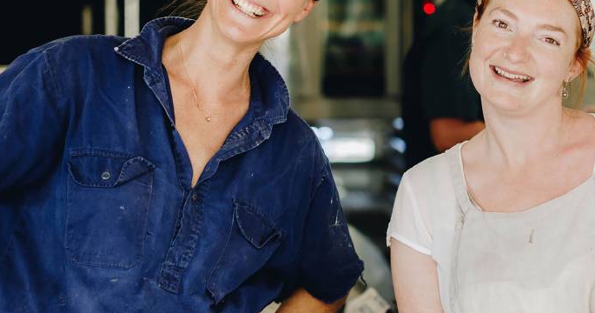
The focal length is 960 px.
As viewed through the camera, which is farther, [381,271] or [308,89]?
[308,89]

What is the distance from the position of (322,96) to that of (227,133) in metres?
4.84

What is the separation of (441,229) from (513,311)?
21 centimetres

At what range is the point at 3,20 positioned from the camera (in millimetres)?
4919

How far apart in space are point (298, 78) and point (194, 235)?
16.3 ft

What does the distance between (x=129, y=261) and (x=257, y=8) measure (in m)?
0.50

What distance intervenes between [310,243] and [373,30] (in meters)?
4.76

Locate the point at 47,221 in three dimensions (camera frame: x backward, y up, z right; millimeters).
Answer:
(-1741, -114, -442)

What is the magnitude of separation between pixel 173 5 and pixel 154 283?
2.31ft

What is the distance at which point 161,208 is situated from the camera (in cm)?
173

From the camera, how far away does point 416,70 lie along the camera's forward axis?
3.10 meters

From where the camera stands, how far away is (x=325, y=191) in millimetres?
1983

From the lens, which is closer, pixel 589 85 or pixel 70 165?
pixel 70 165

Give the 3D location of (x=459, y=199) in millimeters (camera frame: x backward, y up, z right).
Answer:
(-1814, -82, 307)

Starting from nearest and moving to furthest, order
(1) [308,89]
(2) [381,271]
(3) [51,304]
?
(3) [51,304]
(2) [381,271]
(1) [308,89]

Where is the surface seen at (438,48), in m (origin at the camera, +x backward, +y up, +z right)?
(-2.95, 0.34, 0.44)

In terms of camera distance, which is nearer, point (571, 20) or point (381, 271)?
point (571, 20)

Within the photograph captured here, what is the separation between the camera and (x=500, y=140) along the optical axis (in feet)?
6.01

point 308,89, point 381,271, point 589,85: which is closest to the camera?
point 381,271

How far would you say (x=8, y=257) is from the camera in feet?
5.70

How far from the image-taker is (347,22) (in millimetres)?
6579

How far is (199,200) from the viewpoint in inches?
69.2

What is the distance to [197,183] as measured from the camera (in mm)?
1758
